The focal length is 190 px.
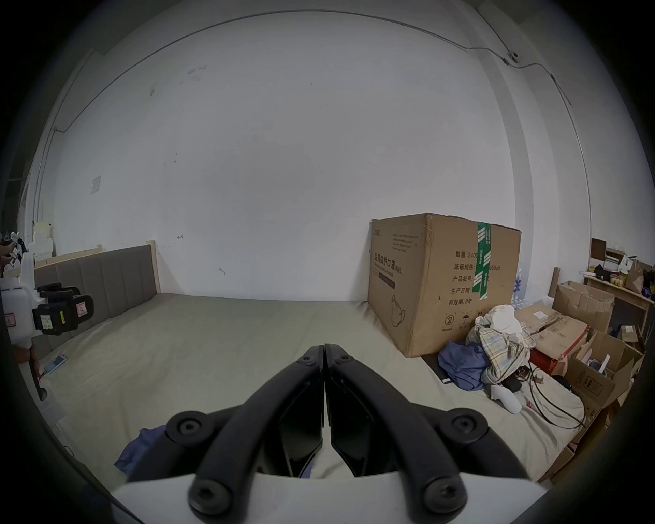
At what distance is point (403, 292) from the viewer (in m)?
0.69

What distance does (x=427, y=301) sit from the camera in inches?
22.34

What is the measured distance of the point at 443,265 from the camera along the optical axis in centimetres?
54.8

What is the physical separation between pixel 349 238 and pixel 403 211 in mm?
385

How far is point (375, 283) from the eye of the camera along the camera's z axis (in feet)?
3.40

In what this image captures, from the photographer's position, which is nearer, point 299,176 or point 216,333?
point 216,333

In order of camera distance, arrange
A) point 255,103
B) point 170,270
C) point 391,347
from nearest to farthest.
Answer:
point 391,347 → point 255,103 → point 170,270

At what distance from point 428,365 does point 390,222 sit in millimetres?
608

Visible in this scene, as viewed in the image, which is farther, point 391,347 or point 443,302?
point 391,347

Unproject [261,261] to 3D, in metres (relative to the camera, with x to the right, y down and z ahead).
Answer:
(-0.399, -0.005, 1.124)

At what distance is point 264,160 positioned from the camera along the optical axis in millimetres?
1023

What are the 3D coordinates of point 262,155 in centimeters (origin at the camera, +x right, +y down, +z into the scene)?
(-39.7, -64.9, 101.7)

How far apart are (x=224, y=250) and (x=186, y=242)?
307 millimetres

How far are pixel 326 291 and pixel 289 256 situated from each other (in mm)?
311

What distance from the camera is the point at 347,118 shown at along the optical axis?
100.1 centimetres

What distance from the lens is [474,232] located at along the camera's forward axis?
1.754 ft

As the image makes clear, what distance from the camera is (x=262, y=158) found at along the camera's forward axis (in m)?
1.02

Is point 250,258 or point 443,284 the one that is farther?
point 250,258

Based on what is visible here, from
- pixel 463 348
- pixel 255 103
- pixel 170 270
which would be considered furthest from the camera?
pixel 170 270

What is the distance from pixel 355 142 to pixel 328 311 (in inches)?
39.64

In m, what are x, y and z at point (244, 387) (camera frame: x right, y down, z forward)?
(-0.233, 0.347, 0.438)

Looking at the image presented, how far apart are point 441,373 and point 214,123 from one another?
5.858 ft

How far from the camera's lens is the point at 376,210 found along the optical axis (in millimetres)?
1118
